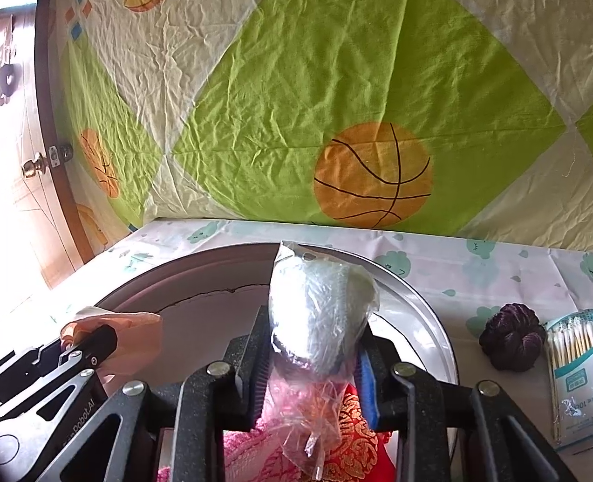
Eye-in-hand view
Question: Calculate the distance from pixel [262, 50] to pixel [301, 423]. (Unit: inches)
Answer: 13.9 inches.

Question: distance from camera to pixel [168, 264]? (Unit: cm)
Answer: 24.9 centimetres.

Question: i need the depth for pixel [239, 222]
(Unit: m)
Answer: 0.454 metres.

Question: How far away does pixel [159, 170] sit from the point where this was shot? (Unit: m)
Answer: 0.443 metres.

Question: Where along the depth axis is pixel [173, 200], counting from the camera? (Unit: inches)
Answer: 18.7 inches.

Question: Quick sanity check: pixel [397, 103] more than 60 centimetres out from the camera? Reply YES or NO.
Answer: NO.

